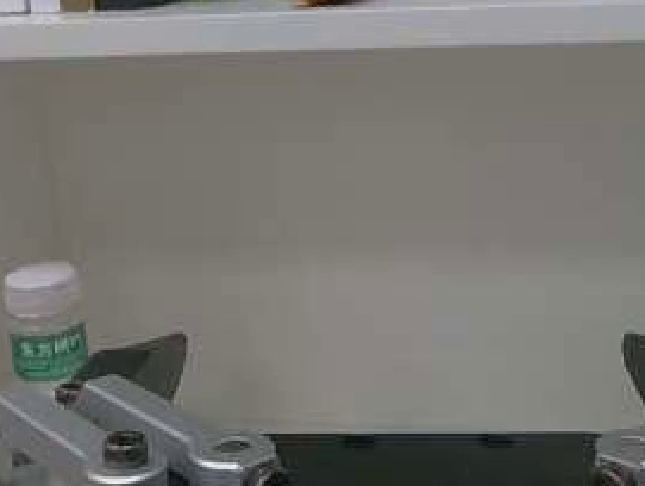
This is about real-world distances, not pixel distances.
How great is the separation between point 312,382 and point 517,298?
0.574ft

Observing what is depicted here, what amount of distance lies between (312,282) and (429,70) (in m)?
0.19

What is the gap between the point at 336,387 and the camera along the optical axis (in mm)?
752

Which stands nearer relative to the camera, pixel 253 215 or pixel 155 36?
pixel 155 36

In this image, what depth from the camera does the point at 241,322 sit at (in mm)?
750

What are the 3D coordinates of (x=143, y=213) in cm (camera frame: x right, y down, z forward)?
(-13.8, -2.5, 73.6)

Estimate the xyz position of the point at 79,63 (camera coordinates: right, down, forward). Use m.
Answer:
(-0.184, -0.137, 0.705)

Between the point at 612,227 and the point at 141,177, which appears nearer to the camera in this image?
the point at 612,227

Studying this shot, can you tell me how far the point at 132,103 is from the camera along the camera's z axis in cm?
70.9

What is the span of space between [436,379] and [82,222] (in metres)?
0.30

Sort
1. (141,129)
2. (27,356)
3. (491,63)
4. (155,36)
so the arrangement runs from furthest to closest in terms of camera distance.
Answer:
1. (141,129)
2. (491,63)
3. (27,356)
4. (155,36)

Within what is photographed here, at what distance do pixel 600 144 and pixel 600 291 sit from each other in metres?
0.11

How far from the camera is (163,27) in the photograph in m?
0.44

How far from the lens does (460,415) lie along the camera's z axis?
29.09 inches

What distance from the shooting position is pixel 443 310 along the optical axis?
0.71 meters

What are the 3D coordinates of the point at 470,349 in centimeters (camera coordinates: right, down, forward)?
(11.2, 7.9, 72.0)

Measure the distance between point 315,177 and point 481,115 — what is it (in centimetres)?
13.2

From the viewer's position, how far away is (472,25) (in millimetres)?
413

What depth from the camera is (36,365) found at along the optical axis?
53.2 cm

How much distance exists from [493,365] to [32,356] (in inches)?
13.70

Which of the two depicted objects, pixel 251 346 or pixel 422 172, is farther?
pixel 251 346

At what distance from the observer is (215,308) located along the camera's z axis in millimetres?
751

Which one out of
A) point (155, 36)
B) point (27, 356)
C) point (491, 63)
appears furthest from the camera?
point (491, 63)
